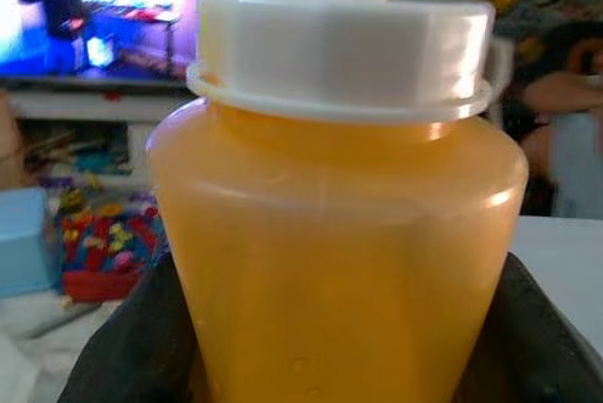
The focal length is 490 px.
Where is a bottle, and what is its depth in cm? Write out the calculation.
Location: (350, 365)
Edge pixels: (170, 245), (525, 176)
Span in the image = √((525 − 170)² + (245 − 176)²) = 362 px
Physical span ≈ 4.5 cm
Distance from the camera = focal length × physical span / span in the image = 490 × 4.5 / 362 = 6.1 cm
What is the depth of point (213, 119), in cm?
6.4
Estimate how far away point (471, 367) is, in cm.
7.1
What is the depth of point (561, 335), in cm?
6.0
